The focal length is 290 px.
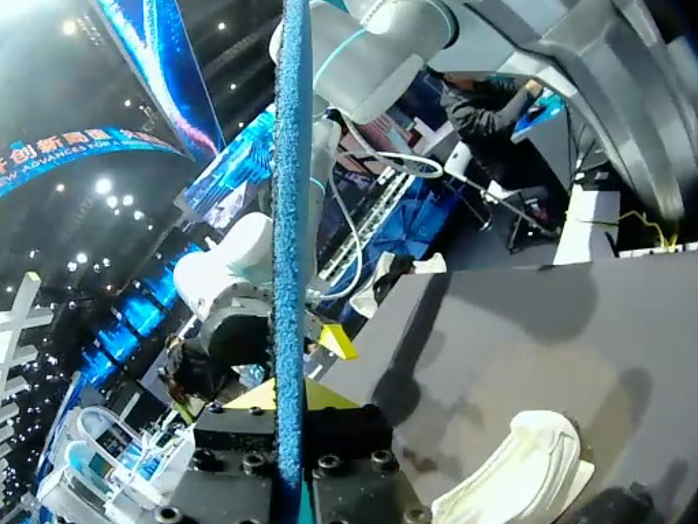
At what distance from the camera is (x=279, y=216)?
0.209 ft

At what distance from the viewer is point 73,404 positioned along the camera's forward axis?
393.0 centimetres

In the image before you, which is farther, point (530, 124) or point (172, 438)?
point (172, 438)

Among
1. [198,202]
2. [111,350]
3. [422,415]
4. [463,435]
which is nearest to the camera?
[463,435]

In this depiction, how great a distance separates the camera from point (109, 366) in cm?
480.7

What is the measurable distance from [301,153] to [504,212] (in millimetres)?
2503

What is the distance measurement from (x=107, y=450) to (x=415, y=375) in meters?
5.965

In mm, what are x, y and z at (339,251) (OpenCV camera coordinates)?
(-81, -87, 2460)

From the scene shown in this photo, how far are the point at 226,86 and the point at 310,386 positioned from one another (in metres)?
6.413

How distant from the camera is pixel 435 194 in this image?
2.545 meters

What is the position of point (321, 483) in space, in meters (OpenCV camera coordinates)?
(-0.005, 0.056, 0.058)

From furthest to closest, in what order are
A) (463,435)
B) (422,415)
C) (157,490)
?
(157,490) > (422,415) > (463,435)

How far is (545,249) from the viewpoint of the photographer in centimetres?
148.3

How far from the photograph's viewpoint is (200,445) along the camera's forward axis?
2.49 inches

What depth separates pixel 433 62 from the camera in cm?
46.2

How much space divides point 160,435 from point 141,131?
5597 mm

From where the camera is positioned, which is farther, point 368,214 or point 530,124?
point 368,214

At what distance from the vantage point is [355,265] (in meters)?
2.368

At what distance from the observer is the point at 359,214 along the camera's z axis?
254.0 cm

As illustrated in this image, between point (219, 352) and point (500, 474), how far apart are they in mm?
323

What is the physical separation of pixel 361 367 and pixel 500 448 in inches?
23.19

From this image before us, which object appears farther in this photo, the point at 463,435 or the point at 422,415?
the point at 422,415

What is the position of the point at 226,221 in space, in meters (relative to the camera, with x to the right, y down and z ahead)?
(-0.999, -0.341, 2.210)
